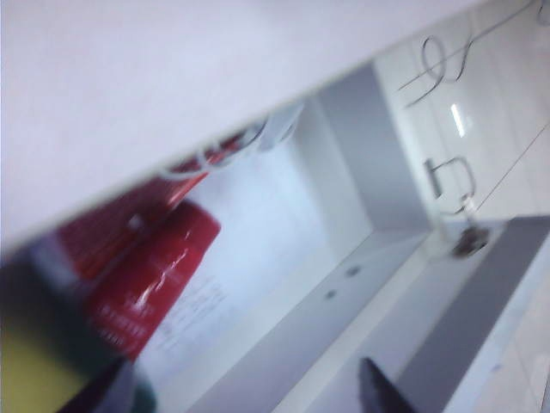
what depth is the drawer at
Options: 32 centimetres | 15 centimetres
32 centimetres
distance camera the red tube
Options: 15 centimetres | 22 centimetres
22 centimetres
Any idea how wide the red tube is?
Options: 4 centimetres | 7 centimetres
4 centimetres
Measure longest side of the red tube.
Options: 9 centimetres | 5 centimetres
9 centimetres
